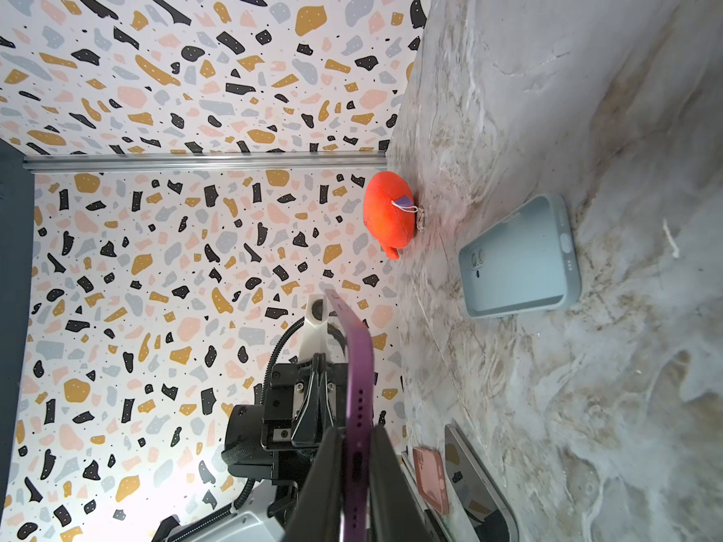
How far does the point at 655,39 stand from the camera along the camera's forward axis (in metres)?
0.145

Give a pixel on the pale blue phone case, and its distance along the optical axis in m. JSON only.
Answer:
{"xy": [520, 258], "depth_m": 0.248}

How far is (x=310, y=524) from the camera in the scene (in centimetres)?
6.0

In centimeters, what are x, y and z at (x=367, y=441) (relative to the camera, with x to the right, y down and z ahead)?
(0.2, 4.4, 8.3)

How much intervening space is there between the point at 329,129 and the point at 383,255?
335 mm

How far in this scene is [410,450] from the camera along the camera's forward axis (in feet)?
2.200

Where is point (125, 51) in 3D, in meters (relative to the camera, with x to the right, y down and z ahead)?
(-0.413, -0.361, 0.523)

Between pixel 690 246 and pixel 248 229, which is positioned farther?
pixel 248 229

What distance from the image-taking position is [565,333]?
0.208 metres

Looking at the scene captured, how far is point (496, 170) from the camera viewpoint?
0.283 m

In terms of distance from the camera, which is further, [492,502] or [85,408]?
[85,408]

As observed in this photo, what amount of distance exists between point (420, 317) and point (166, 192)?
742 mm

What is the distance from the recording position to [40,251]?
774 millimetres

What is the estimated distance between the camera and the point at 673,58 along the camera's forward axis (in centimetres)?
13.8

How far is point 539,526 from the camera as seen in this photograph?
0.242m

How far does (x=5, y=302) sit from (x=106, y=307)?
21.8cm

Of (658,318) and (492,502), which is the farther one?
(492,502)

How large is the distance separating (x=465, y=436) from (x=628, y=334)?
10.56 inches
